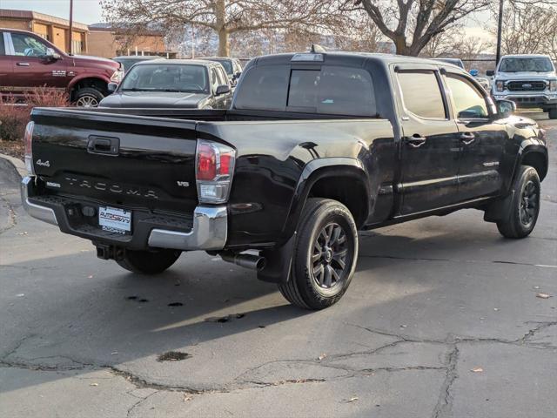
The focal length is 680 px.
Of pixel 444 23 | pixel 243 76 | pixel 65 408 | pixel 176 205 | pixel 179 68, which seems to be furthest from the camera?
pixel 444 23

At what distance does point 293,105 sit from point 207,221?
2326 mm

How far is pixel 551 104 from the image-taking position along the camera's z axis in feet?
76.8

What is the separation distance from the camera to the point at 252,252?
16.0 ft

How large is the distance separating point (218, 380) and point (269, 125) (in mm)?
1713

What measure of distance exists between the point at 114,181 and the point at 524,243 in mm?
4754

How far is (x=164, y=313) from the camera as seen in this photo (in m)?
5.13

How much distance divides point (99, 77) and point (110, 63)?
0.49 metres

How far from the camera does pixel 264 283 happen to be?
5.96 m

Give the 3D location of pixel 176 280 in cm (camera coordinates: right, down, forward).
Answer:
(-90, 63, 600)

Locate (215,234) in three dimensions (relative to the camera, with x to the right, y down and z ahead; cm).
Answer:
(-40, 16, 427)

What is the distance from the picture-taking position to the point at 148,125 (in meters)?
4.42

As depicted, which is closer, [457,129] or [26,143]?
[26,143]

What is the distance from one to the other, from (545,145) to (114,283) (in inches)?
199

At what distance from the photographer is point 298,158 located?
4.73m

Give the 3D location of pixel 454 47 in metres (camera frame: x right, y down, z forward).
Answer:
(12.64, -11.58, 48.88)

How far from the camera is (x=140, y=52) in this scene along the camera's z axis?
53.0 metres

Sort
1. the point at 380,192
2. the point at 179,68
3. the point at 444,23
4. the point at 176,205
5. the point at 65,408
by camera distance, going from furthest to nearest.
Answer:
the point at 444,23, the point at 179,68, the point at 380,192, the point at 176,205, the point at 65,408

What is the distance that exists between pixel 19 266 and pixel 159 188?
2631 millimetres

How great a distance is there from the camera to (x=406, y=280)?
19.7ft

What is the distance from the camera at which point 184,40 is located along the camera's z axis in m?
35.0

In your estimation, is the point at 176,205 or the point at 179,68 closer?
the point at 176,205

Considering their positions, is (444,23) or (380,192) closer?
(380,192)
